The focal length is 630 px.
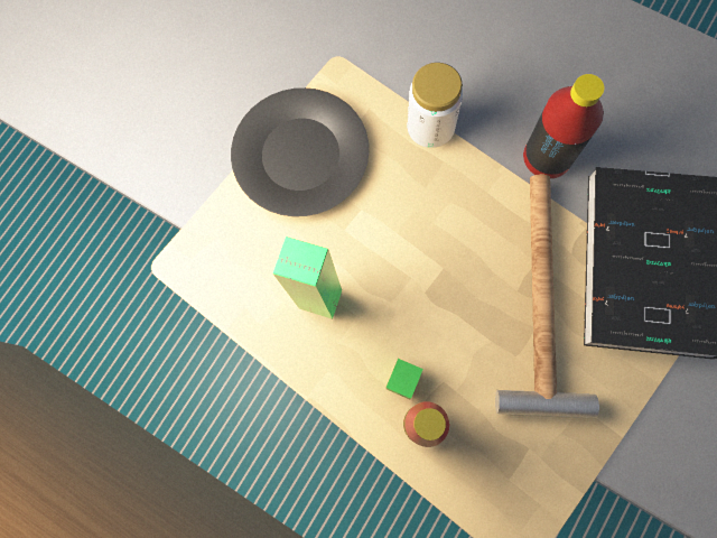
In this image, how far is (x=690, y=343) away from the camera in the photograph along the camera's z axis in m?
0.710

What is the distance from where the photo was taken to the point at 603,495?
130.8 centimetres

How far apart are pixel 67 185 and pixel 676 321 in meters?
1.371

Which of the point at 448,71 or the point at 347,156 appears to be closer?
the point at 448,71

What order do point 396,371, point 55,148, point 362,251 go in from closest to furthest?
1. point 396,371
2. point 362,251
3. point 55,148

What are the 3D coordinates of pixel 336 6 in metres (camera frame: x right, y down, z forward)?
(-0.030, -0.365, 0.872)

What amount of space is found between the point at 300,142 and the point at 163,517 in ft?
1.915

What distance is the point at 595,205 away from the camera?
29.69 inches

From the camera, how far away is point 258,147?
817 mm

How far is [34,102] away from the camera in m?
0.857

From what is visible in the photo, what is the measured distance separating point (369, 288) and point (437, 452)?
0.208m

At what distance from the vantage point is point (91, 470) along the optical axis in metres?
0.935

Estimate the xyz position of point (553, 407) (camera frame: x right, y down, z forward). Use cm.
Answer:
(21.8, 15.5, 70.3)

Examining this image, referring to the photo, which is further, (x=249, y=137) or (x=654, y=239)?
(x=249, y=137)

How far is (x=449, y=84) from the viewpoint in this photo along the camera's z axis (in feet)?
2.337

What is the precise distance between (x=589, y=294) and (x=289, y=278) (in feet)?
1.224

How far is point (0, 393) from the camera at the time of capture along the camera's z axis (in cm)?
101.9

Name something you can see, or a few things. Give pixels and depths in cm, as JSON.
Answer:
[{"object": "plate", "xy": [299, 151], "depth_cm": 81.5}, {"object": "bottle", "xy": [565, 127], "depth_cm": 67.7}, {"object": "jar", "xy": [434, 104], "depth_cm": 70.8}]
